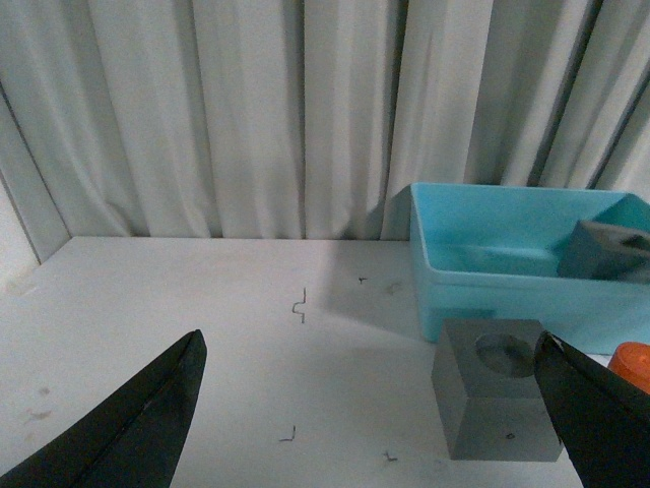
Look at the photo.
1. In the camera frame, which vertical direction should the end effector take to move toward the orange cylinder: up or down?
down
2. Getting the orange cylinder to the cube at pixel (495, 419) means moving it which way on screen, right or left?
left
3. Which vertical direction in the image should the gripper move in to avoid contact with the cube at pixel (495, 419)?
up
